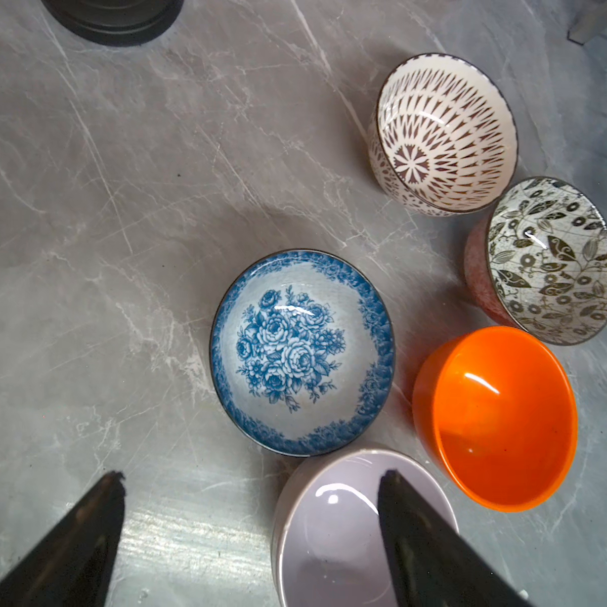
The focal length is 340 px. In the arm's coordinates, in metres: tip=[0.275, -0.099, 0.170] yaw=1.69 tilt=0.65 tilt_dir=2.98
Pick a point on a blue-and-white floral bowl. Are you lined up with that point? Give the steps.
Blue-and-white floral bowl: at (303, 350)
Spot straight below the gripper: (209, 406)
Gap right in the picture ~ 0.069 m
Gap up in the picture ~ 0.038 m
Picture right, in the arm's axes = (cos(yaw), sin(yaw)) = (cos(1.69), sin(1.69)) = (-0.119, 0.993)
Picture up, in the arm's axes = (-sin(yaw), cos(yaw)) = (-0.993, -0.119)
Move = gap right * picture right + gap up * picture up = 0.069 * (-0.119, 0.993) + 0.038 * (-0.993, -0.119) = (-0.046, 0.064) m
Goal = tip + move = (0.275, -0.099) + (-0.046, 0.064) = (0.229, -0.035) m
Distance to move = sqrt((-0.046)**2 + 0.064**2) = 0.079 m
Lined up (within 0.02 m)? 0.079 >= 0.02, so no
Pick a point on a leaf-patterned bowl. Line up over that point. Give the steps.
Leaf-patterned bowl: at (539, 258)
Spot straight below the gripper: (209, 406)
Gap right in the picture ~ 0.277 m
Gap up in the picture ~ 0.112 m
Picture right, in the arm's axes = (cos(yaw), sin(yaw)) = (cos(1.69), sin(1.69)) = (-0.119, 0.993)
Picture up, in the arm's axes = (-sin(yaw), cos(yaw)) = (-0.993, -0.119)
Move = gap right * picture right + gap up * picture up = 0.277 * (-0.119, 0.993) + 0.112 * (-0.993, -0.119) = (-0.144, 0.262) m
Goal = tip + move = (0.275, -0.099) + (-0.144, 0.262) = (0.131, 0.163) m
Distance to move = sqrt((-0.144)**2 + 0.262**2) = 0.299 m
Lined up already (within 0.02 m)? 0.299 >= 0.02, so no
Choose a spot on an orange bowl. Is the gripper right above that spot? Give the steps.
Orange bowl: at (495, 416)
Spot straight below the gripper: (209, 406)
Gap right in the picture ~ 0.217 m
Gap up in the picture ~ -0.008 m
Picture right, in the arm's axes = (cos(yaw), sin(yaw)) = (cos(1.69), sin(1.69)) = (-0.119, 0.993)
Picture up, in the arm's axes = (-sin(yaw), cos(yaw)) = (-0.993, -0.119)
Move = gap right * picture right + gap up * picture up = 0.217 * (-0.119, 0.993) + (-0.008) * (-0.993, -0.119) = (-0.018, 0.216) m
Goal = tip + move = (0.275, -0.099) + (-0.018, 0.216) = (0.257, 0.117) m
Distance to move = sqrt((-0.018)**2 + 0.216**2) = 0.217 m
Lined up (within 0.02 m)? 0.217 >= 0.02, so no
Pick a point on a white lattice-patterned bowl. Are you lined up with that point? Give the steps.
White lattice-patterned bowl: at (441, 125)
Spot straight below the gripper: (209, 406)
Gap right in the picture ~ 0.186 m
Gap up in the picture ~ 0.212 m
Picture right, in the arm's axes = (cos(yaw), sin(yaw)) = (cos(1.69), sin(1.69)) = (-0.119, 0.993)
Picture up, in the arm's axes = (-sin(yaw), cos(yaw)) = (-0.993, -0.119)
Move = gap right * picture right + gap up * picture up = 0.186 * (-0.119, 0.993) + 0.212 * (-0.993, -0.119) = (-0.233, 0.159) m
Goal = tip + move = (0.275, -0.099) + (-0.233, 0.159) = (0.042, 0.060) m
Distance to move = sqrt((-0.233)**2 + 0.159**2) = 0.282 m
Lined up (within 0.02 m)? 0.282 >= 0.02, so no
